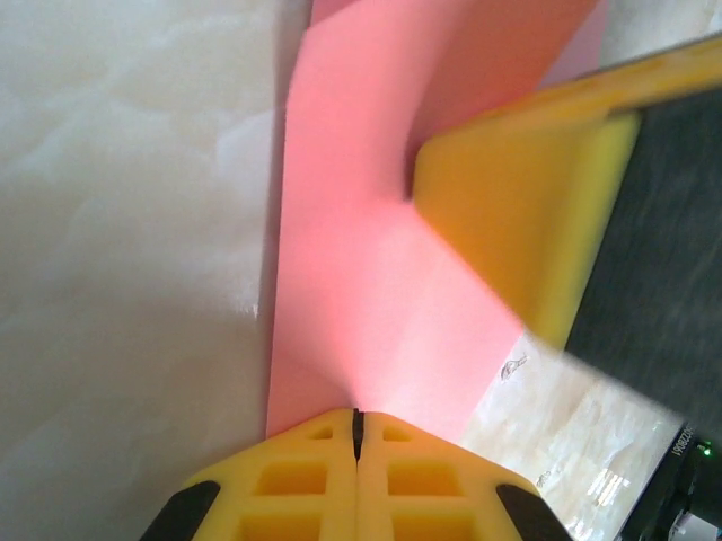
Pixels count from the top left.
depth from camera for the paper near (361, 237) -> 8.4 cm.
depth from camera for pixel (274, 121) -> 6.8 cm.
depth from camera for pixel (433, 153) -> 8.0 cm.
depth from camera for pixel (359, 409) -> 9.6 cm.
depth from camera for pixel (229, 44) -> 6.1 cm.
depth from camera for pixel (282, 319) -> 7.7 cm.
